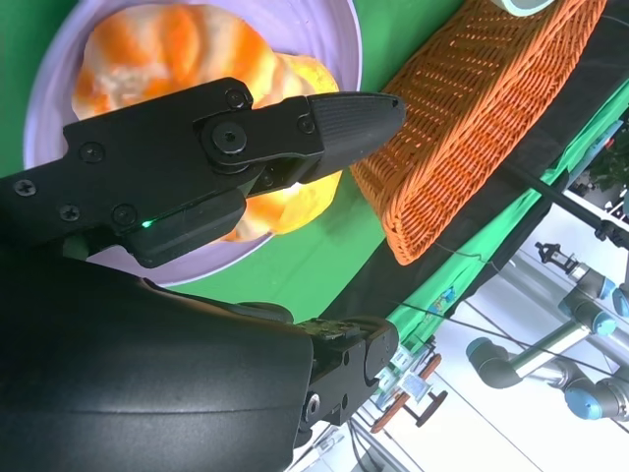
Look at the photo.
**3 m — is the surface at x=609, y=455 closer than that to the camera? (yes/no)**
Yes

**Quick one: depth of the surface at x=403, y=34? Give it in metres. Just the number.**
0.30

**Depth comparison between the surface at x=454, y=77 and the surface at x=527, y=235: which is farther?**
surface at x=527, y=235

